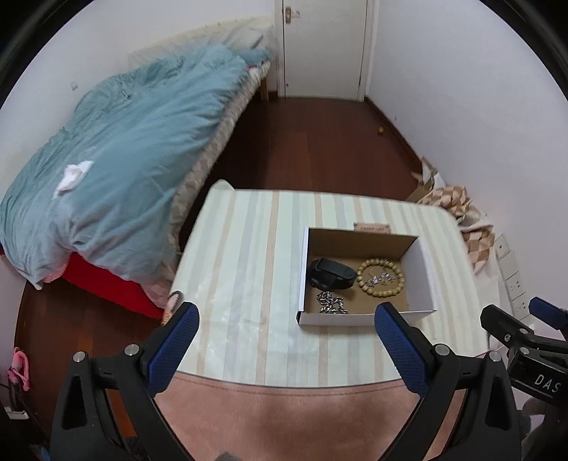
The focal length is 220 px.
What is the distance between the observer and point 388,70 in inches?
50.31

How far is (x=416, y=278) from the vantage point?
28.2 centimetres

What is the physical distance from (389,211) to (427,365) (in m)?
0.401

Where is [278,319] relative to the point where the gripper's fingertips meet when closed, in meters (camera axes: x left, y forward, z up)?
(0.009, 0.165, -0.078)

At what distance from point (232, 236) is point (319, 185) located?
0.831m

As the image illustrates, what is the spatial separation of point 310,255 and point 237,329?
16.0cm

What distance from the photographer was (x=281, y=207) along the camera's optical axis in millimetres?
414

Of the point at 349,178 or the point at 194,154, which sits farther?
the point at 349,178

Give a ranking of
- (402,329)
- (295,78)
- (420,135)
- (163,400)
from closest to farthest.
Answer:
(402,329)
(163,400)
(420,135)
(295,78)

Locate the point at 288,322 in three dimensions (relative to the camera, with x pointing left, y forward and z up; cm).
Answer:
(-0.5, 29.2, -11.6)

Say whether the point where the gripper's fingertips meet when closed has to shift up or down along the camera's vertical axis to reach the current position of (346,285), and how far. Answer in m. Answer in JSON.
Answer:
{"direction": "down", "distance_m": 0.027}

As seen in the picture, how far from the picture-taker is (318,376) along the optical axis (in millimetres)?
247

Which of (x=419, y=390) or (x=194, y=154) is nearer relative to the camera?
(x=419, y=390)

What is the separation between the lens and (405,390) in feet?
0.725

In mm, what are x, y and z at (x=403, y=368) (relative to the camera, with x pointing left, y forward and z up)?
(-51, 72, -56)

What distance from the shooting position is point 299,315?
251mm

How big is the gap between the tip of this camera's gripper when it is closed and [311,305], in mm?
188

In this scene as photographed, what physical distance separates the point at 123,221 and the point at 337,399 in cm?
41.6

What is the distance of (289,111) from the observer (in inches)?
66.49

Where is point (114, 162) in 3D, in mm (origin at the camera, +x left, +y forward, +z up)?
(319, 294, 146)

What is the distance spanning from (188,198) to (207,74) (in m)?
0.714

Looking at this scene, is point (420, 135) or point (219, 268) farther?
point (420, 135)

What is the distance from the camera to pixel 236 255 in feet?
1.169

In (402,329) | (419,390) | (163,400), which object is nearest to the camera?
(419,390)

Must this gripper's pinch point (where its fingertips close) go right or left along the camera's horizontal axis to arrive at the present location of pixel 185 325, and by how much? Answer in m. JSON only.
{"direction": "left", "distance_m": 0.048}

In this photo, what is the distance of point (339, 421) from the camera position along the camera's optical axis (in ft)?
0.679

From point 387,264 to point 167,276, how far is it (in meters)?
0.417
